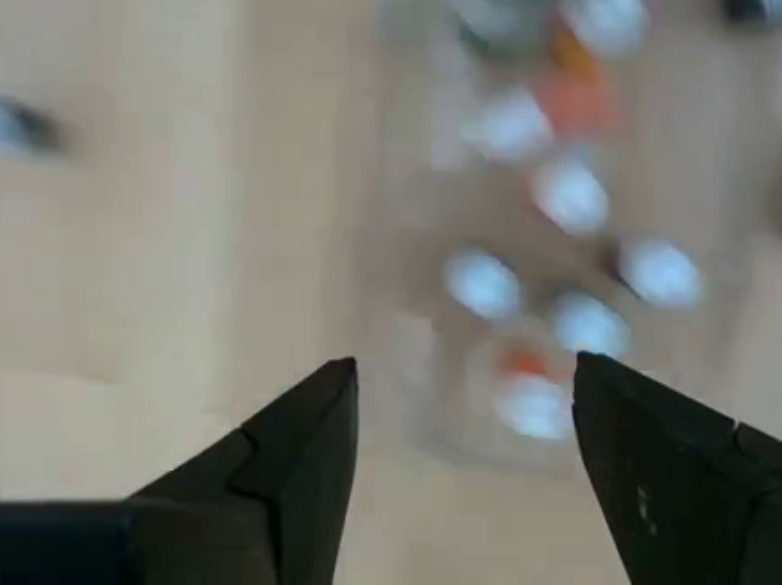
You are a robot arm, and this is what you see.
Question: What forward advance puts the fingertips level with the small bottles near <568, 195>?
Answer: 10.7 centimeters

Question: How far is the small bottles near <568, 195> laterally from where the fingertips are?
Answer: 4.7 centimeters right

